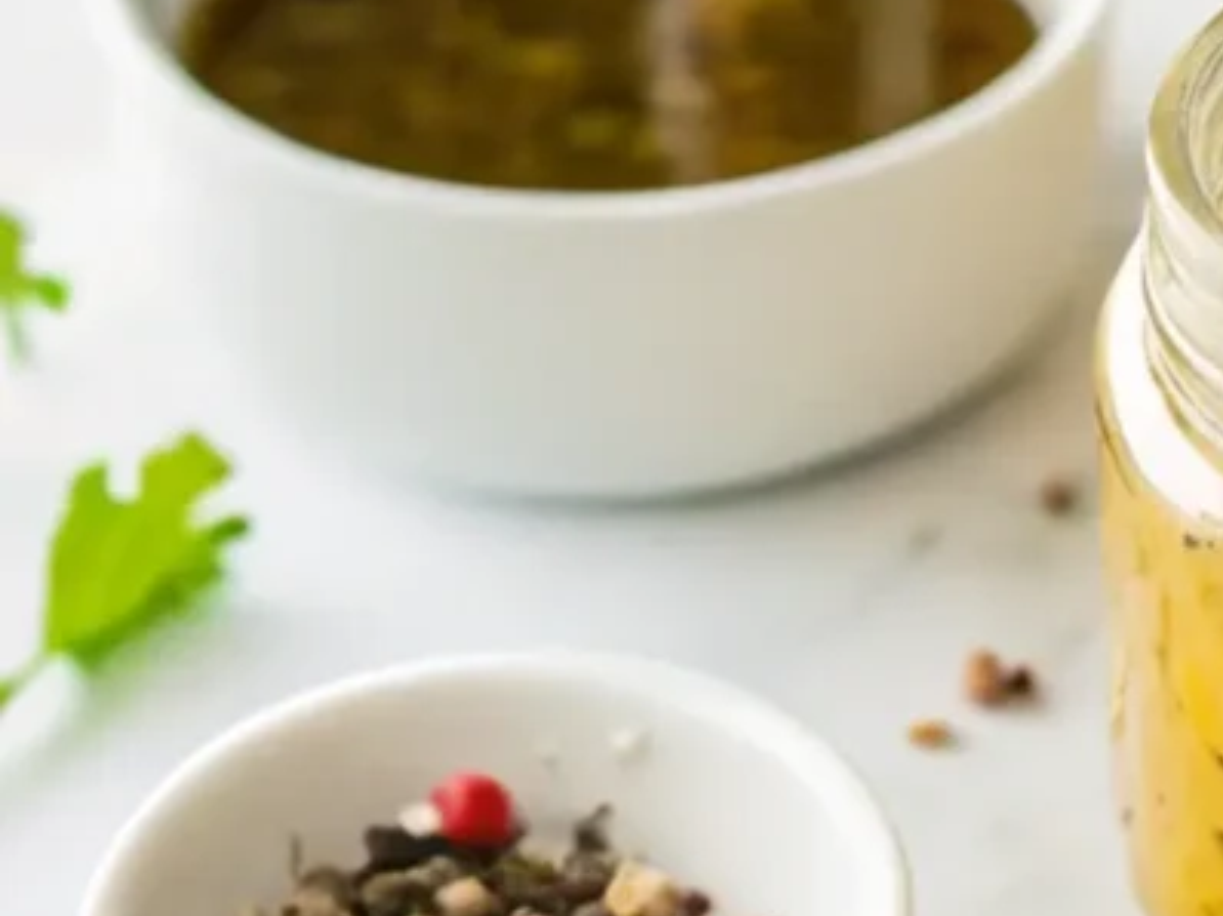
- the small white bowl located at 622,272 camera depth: 55.1 centimetres
